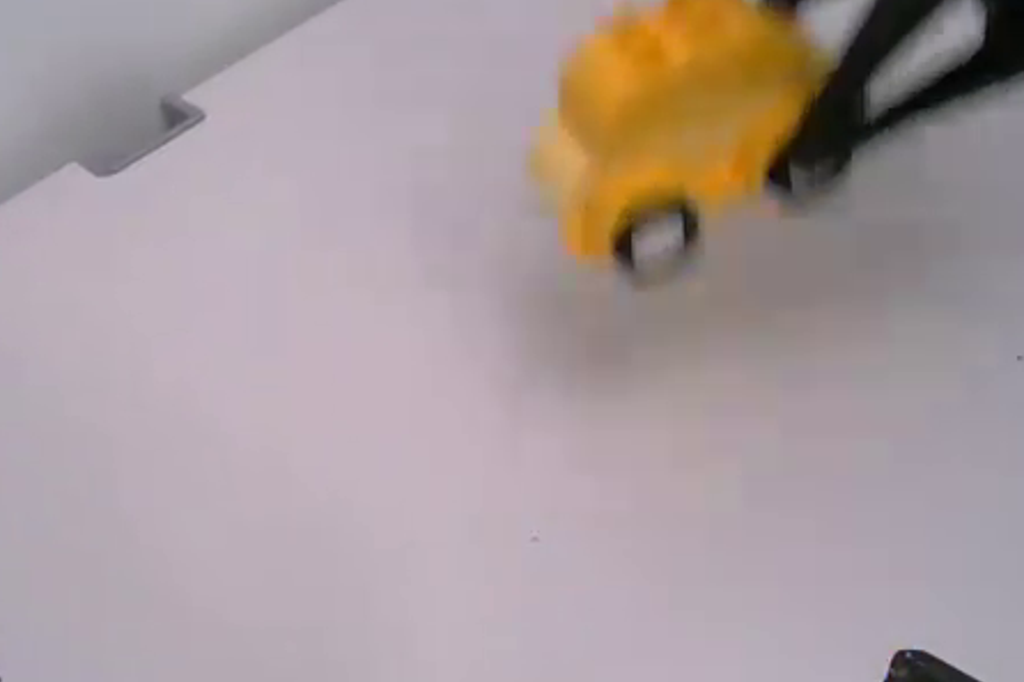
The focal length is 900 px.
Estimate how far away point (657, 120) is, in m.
0.236
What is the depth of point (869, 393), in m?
0.298
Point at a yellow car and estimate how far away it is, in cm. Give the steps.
Position in the image: (683, 99)
Opposite edges: (561, 218), (783, 16)
Size in the image = √((783 - 561)² + (218 - 16)²) = 300 px
Real size ≈ 8.0 cm
Distance from the camera = focal length × real size / size in the image = 900 × 8.0 / 300 = 24.0 cm
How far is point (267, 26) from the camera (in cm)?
52.9
